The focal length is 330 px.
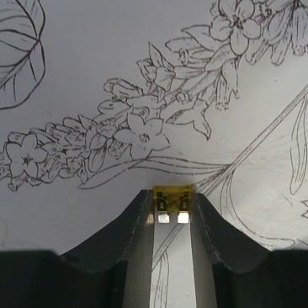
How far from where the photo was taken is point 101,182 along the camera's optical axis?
153 millimetres

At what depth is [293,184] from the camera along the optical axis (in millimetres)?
148

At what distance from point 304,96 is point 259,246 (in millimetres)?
83

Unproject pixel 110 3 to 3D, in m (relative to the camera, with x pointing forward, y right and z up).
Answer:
(0.135, -0.017, 0.061)

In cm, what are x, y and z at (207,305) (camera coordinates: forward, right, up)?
(7.5, 1.2, -3.5)

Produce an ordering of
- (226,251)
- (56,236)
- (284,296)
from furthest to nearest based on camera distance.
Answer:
1. (56,236)
2. (226,251)
3. (284,296)

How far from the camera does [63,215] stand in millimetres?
159

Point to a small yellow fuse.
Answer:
[169, 200]

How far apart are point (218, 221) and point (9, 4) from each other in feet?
0.389

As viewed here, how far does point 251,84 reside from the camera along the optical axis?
0.139 meters

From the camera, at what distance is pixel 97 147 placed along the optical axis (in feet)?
0.490

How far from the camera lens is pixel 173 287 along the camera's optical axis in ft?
0.539

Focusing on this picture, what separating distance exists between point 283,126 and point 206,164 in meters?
0.038

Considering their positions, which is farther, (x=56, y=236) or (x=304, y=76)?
(x=56, y=236)

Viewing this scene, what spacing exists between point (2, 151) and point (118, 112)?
0.056 m

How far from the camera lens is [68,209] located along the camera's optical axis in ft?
0.517

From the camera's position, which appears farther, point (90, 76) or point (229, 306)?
point (90, 76)

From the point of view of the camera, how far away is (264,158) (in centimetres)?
14.6
